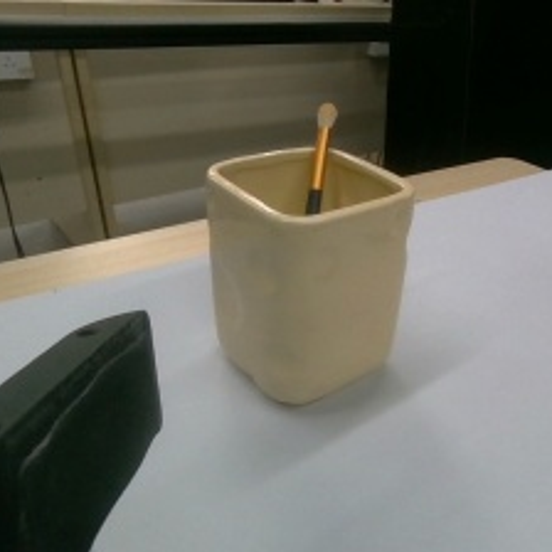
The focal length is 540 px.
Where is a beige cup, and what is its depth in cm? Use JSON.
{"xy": [306, 269], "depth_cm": 22.9}
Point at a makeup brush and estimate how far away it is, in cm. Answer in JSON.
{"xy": [328, 112], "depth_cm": 29.4}
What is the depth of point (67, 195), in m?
1.342
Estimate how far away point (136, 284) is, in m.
0.366
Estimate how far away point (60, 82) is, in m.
1.220
